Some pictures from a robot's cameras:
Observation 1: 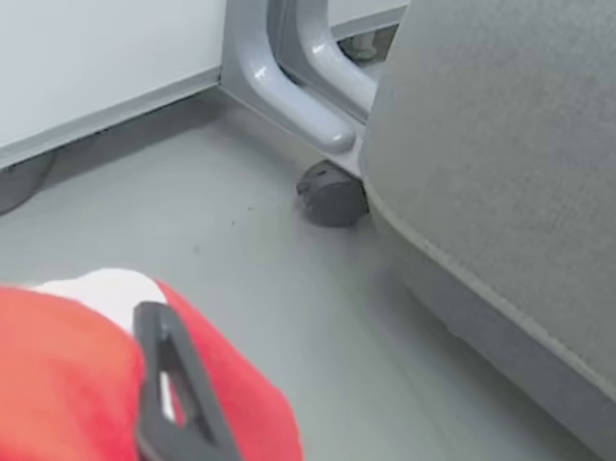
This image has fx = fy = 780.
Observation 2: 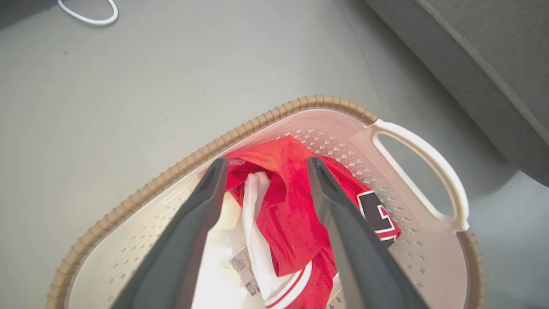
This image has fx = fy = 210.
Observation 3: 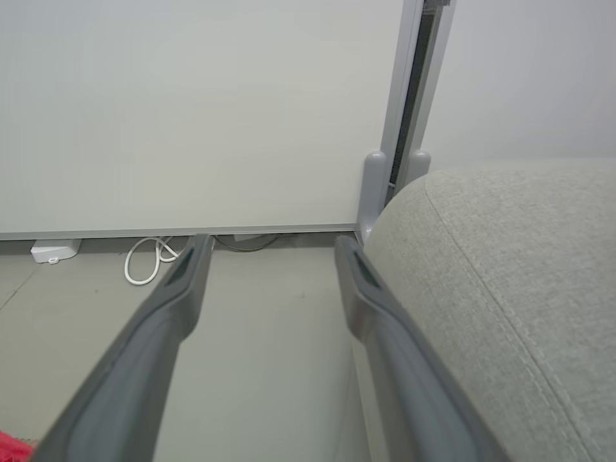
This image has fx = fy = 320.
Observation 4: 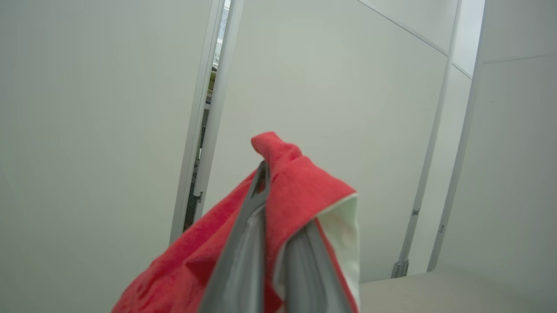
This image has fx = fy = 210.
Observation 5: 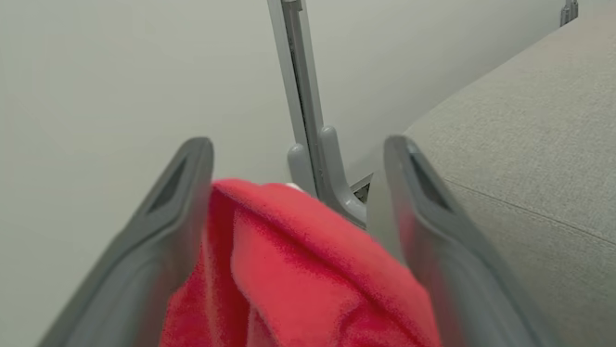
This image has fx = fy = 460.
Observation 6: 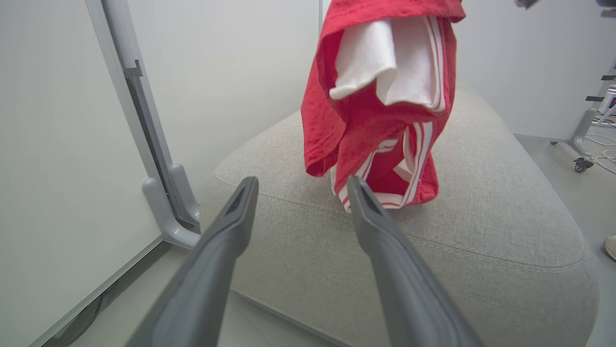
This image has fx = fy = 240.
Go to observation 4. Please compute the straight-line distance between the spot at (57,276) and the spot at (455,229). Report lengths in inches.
52.5in

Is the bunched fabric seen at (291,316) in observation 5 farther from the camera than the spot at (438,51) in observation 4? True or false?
false

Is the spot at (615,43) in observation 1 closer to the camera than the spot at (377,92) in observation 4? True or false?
true

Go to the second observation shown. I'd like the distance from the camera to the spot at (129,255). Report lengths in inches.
7.7in

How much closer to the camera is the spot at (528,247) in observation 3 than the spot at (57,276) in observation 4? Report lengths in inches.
10.8in

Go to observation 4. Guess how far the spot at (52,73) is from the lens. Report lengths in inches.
16.7in

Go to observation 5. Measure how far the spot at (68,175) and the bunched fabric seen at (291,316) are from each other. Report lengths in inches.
21.9in

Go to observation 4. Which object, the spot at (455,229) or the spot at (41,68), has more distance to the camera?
the spot at (455,229)

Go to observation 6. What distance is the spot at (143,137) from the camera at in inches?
21.0in

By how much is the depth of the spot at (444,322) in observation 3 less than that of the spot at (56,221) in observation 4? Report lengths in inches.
10.3in

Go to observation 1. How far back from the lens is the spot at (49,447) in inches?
2.6in

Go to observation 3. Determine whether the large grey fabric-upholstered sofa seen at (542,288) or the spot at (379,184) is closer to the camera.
the large grey fabric-upholstered sofa seen at (542,288)

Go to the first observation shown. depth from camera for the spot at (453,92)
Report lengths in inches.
19.0in

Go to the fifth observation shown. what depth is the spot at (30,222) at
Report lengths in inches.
22.0in

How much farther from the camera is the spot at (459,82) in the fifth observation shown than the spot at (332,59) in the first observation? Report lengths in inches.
11.7in

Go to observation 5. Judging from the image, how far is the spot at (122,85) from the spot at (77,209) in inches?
6.7in

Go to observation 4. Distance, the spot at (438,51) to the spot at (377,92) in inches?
16.3in

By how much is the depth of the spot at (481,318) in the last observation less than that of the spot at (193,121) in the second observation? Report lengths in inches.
3.1in

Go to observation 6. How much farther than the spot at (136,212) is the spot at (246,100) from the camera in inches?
11.5in

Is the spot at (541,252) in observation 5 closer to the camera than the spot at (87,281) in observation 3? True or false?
true

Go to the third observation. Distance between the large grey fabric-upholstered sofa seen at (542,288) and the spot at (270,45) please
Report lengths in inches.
18.2in

